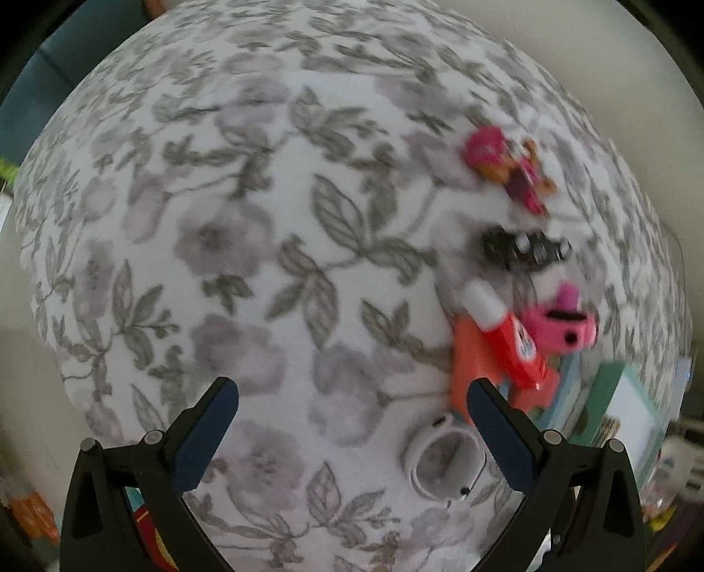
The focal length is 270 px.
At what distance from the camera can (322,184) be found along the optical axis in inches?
6.35

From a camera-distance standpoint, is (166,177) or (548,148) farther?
(548,148)

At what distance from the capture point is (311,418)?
15.1 cm

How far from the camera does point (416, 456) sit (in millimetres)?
147

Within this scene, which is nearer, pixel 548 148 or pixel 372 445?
pixel 372 445

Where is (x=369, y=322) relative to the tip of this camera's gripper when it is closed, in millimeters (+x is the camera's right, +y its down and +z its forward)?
(11, -23, 27)

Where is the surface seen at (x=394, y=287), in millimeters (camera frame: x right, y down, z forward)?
(26, -9, 160)

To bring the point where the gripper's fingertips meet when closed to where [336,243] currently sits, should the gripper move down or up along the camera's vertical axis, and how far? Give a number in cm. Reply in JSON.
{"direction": "up", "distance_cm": 7.0}

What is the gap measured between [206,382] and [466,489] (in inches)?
7.05

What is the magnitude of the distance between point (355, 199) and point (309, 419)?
13.8cm

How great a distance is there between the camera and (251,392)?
0.489ft

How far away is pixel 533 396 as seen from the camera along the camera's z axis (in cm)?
14.0

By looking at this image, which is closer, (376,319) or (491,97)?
(376,319)

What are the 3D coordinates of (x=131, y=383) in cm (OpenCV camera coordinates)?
(-15.9, 5.9, 14.2)

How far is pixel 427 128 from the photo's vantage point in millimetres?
170

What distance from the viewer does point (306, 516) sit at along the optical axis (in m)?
0.144

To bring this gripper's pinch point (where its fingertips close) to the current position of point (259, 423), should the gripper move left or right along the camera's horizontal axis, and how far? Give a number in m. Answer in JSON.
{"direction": "left", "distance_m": 0.056}

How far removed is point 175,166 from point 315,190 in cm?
11.6

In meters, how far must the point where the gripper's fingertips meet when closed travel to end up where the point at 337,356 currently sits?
0.026

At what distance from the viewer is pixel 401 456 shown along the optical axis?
153 millimetres

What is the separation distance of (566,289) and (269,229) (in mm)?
221

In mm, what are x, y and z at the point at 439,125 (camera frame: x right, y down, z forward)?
(70, -139, 172)

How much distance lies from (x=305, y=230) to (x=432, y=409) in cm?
13.7

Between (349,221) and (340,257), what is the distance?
0.024 meters

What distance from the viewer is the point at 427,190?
166mm
